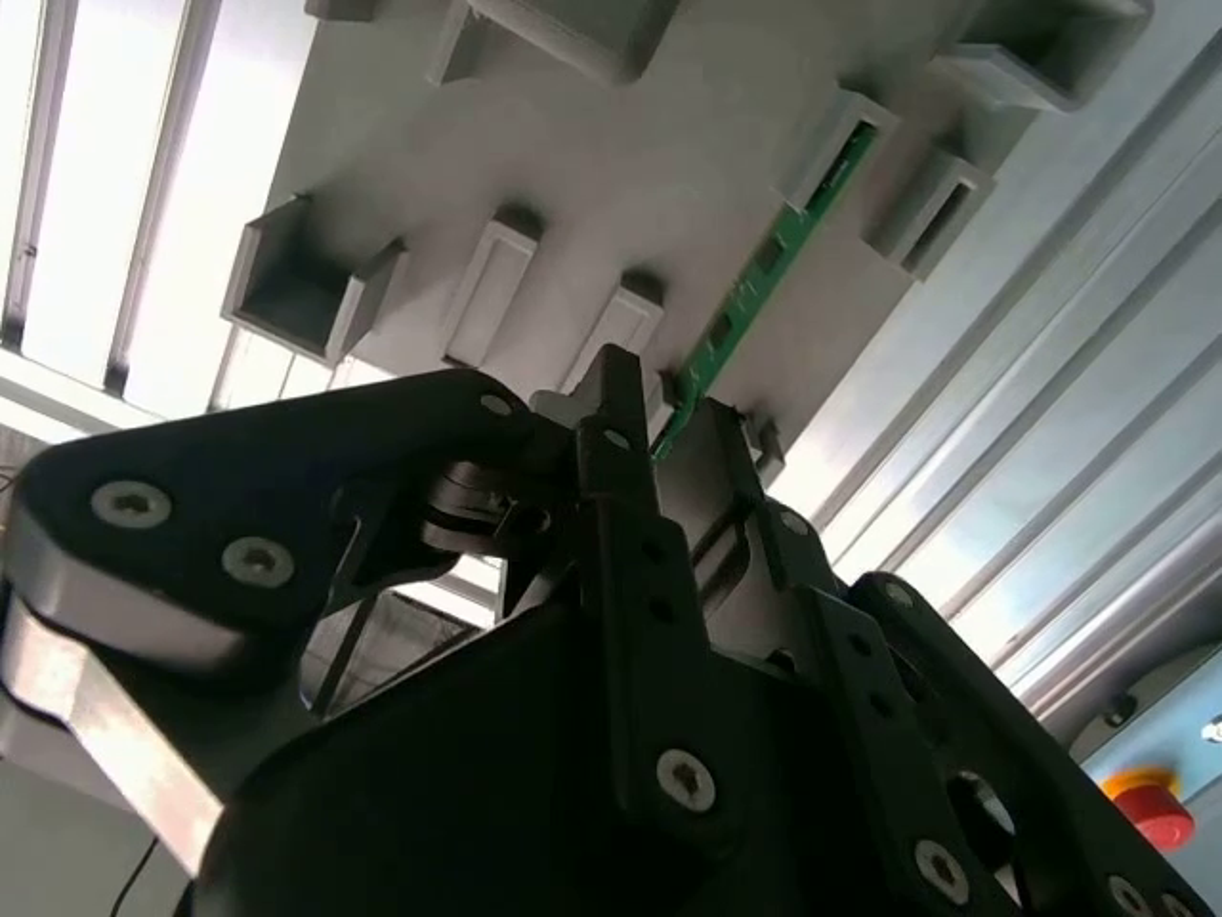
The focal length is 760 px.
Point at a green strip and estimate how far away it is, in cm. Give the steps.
Position in the image: (795, 228)
Edges: (678, 401), (863, 122)
Apparent span = √((863 − 678)² + (401 − 122)²) = 335 px
Physical span ≈ 10.4 cm
Distance from the camera = focal length × physical span / apparent span = 760 × 10.4 / 335 = 23.6 cm
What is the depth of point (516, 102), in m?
0.23
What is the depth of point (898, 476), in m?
0.31
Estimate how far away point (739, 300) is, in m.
0.25
